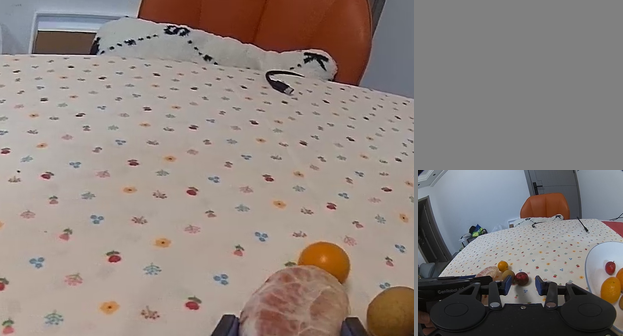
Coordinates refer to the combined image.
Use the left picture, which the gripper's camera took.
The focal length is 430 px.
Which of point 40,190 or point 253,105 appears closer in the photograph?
point 40,190

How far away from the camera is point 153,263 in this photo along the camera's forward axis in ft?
0.655

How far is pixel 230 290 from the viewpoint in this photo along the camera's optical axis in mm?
192

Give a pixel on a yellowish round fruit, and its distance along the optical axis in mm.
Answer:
(395, 313), 158 mm

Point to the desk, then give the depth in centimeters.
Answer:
[65,184], 24.3 centimeters

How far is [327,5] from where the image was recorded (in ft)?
2.690

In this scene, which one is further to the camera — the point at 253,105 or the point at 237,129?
the point at 253,105

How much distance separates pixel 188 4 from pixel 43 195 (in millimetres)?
721

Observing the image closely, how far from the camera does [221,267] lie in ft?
0.669

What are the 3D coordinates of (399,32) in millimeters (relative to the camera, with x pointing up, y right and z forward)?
(557, 727, 1525)

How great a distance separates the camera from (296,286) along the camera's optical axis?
15.2cm

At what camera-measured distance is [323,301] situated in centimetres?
14.6

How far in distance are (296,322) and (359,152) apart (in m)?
0.238

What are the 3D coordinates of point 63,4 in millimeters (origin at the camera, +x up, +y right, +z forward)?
(620, -562, 1501)

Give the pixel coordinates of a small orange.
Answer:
(325, 260)

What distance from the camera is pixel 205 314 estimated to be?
17.8cm

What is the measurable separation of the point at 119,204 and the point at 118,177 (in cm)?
2.8

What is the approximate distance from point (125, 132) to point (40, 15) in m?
1.448

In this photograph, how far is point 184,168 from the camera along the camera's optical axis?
0.277 meters

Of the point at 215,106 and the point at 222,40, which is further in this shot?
the point at 222,40
